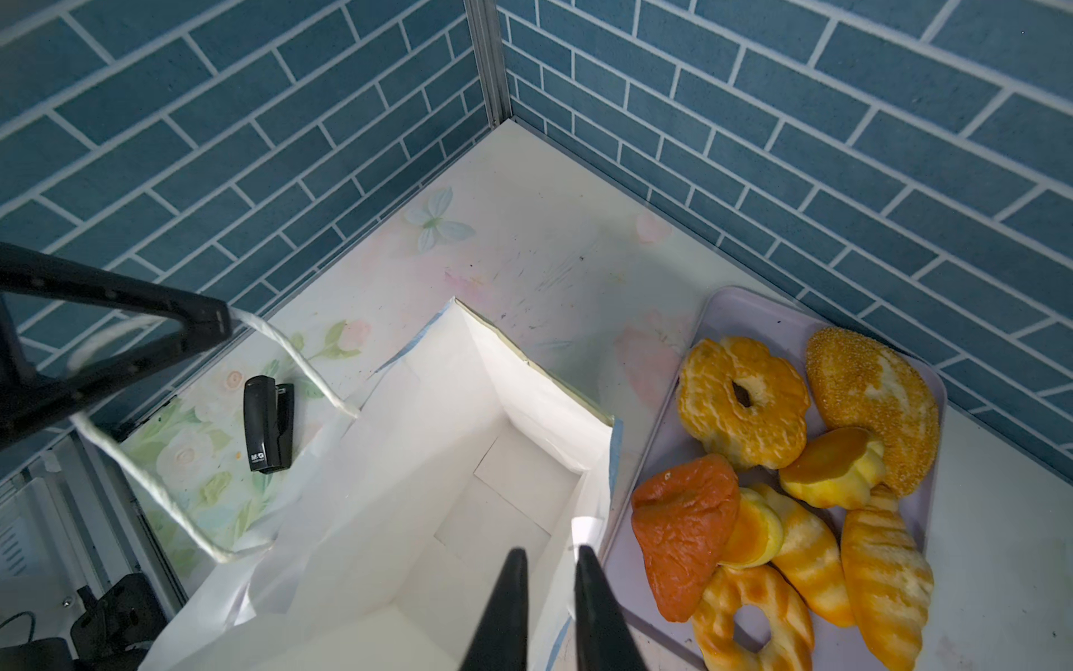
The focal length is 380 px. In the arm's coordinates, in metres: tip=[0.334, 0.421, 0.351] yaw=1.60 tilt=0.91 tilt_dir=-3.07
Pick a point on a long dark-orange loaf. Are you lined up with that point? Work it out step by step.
Long dark-orange loaf: pixel (687, 499)
Going straight down, the gripper lands at: (559, 548)
Offset right in the image ≈ 0.119 m
Offset up in the image ≈ 0.039 m
Image right, in the arm's axes = (cos(yaw), sin(yaw)) = (cos(1.60), sin(1.60)) = (-0.029, 1.000)
Image up, in the arm's axes = (-sin(yaw), cos(yaw)) = (-1.000, -0.029)
Move = offset right × image right + offset up × image up = 0.119 × (-0.029, 1.000) + 0.039 × (-1.000, -0.029) = (-0.042, 0.118) m
New position = tip + move = (0.334, 0.421) + (-0.042, 0.118) = (0.292, 0.539) m
Distance to move = √((-0.042)² + 0.118²) = 0.125 m
Lined up (within 0.02 m)? 0.125 ≥ 0.02, so no
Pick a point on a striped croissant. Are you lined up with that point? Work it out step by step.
Striped croissant: pixel (888, 571)
Going straight down, the gripper lands at: (559, 548)
Offset right in the image ≈ 0.285 m
Offset up in the image ≈ -0.017 m
Image right, in the arm's axes = (cos(yaw), sin(yaw)) = (cos(1.60), sin(1.60)) = (-0.029, 1.000)
Image up, in the arm's axes = (-sin(yaw), cos(yaw)) = (-1.000, -0.029)
Move = offset right × image right + offset up × image up = 0.285 × (-0.029, 1.000) + (-0.017) × (-1.000, -0.029) = (0.009, 0.285) m
New position = tip + move = (0.334, 0.421) + (0.009, 0.285) = (0.343, 0.706) m
Distance to move = √(0.009² + 0.285²) = 0.285 m
Lined up (within 0.02 m)? 0.285 ≥ 0.02, so no
